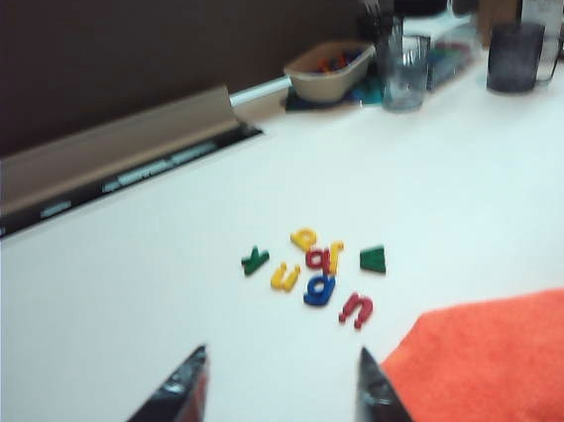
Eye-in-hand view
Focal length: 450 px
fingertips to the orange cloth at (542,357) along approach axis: 14 cm
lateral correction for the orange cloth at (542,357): right
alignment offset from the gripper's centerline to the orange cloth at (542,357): right by 15 cm; down by 16 cm
